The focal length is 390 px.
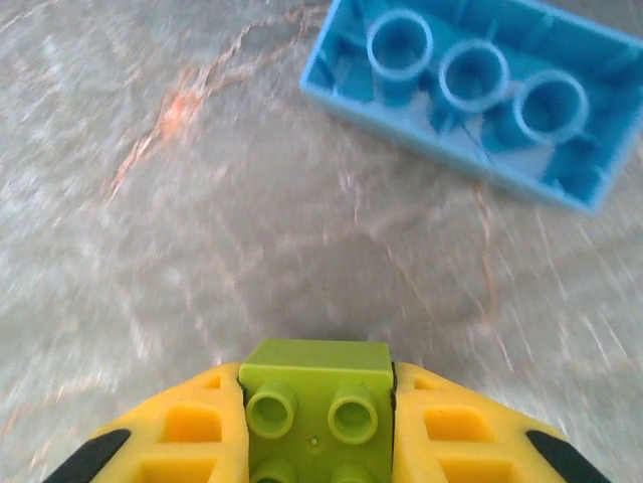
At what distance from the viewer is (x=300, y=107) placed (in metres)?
0.105

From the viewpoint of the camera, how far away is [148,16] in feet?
0.358

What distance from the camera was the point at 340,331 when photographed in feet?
0.359

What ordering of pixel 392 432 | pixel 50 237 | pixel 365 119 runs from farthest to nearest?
pixel 50 237 > pixel 365 119 > pixel 392 432

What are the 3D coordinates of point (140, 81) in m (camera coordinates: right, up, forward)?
(-0.053, 0.045, 0.111)

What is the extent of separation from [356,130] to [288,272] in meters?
0.043

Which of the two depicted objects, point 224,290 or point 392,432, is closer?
point 392,432

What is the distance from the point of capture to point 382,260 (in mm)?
106

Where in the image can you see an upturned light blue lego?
[467,96]

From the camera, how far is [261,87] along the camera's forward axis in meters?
0.106

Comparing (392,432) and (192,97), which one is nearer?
(392,432)

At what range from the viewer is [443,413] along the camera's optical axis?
0.070 meters

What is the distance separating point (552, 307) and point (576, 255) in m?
0.014

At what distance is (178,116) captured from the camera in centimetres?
11.1

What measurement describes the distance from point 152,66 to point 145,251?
53mm

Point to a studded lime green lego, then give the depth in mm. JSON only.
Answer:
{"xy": [318, 373], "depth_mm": 77}

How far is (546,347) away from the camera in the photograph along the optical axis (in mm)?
101

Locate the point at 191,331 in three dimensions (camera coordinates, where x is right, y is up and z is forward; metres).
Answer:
(-0.040, -0.028, 0.117)

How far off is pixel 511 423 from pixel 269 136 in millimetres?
86
